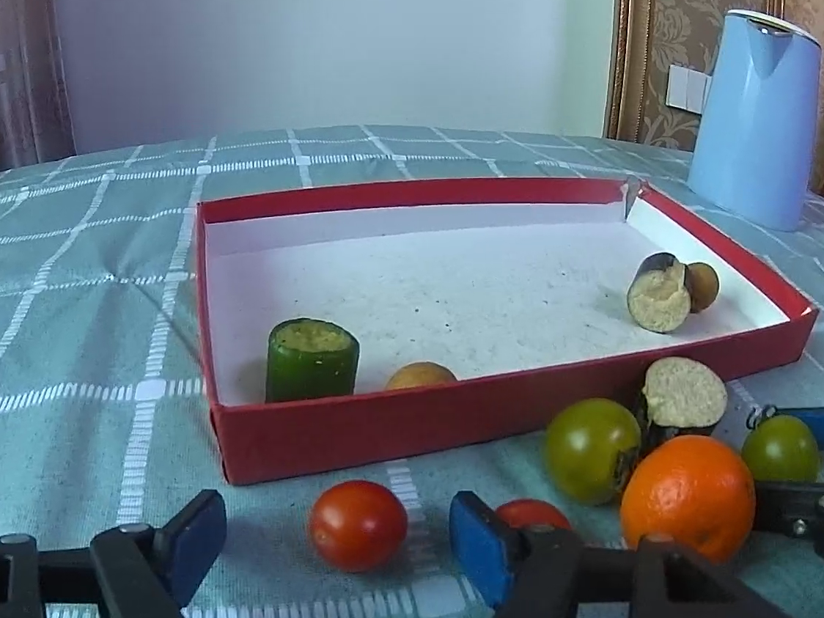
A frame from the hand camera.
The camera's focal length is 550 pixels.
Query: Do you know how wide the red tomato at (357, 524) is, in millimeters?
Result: 26 millimeters
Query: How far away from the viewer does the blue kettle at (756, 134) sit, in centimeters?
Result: 40.3 centimeters
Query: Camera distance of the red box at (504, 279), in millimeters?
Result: 288 millimeters
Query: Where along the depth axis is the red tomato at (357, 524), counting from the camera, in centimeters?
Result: 14.0 centimeters
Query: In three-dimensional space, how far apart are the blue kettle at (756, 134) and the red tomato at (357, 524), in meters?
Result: 0.578 meters
